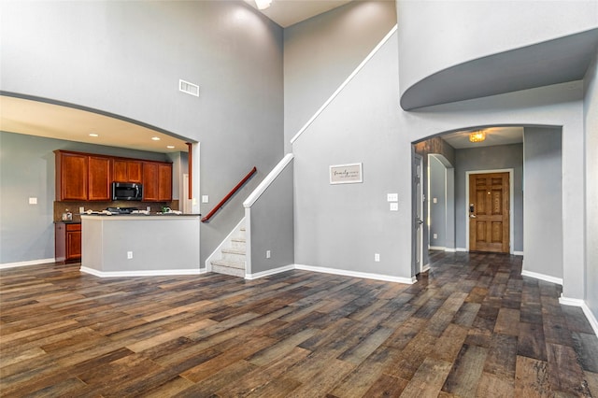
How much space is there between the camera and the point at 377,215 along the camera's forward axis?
17.0 ft

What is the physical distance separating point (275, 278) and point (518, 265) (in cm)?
480

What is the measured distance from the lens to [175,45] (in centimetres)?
543

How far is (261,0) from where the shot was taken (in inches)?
219

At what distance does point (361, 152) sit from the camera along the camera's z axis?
537 centimetres

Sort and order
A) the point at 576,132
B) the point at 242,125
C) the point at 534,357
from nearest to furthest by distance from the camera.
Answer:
the point at 534,357 → the point at 576,132 → the point at 242,125

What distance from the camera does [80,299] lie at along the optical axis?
4062 mm

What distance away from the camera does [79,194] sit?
286 inches

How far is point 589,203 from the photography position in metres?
3.29

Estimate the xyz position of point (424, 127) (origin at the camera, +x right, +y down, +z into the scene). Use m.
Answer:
(1.82, -1.04, 4.67)

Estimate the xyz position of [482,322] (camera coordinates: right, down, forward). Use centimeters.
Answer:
(184, 124, 322)

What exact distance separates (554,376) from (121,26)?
248 inches

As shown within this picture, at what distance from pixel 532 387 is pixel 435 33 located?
10.4ft

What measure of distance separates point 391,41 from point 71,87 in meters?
4.55

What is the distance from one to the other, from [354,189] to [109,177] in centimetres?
597

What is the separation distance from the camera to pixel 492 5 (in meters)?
2.86

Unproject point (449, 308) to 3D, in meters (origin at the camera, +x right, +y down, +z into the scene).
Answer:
(1.72, 1.25, 3.66)

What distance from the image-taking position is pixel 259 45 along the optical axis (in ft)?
22.9

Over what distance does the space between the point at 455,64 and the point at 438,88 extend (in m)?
0.67

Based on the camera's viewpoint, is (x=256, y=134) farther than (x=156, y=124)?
Yes

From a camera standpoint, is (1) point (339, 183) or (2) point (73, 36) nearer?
(2) point (73, 36)

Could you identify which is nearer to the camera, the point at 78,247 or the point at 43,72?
the point at 43,72

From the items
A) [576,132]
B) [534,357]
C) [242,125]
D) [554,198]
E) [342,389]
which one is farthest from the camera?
[242,125]
